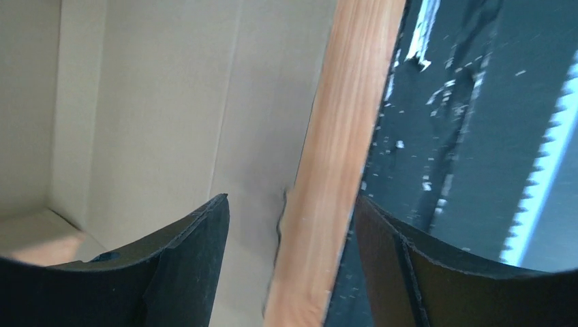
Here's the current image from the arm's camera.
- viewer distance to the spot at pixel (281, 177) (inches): 10.2
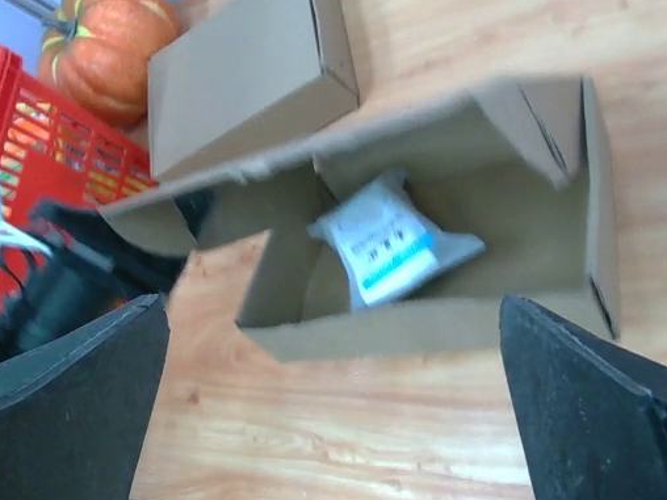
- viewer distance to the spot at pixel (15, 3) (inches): 35.4
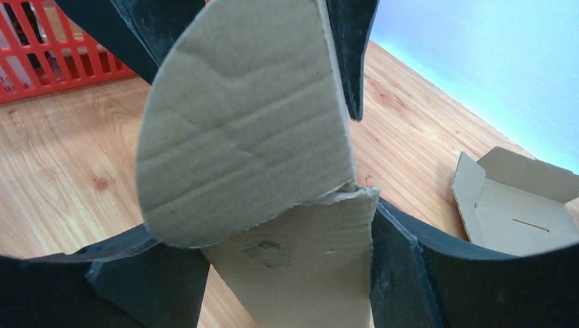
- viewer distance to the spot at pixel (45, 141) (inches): 11.5
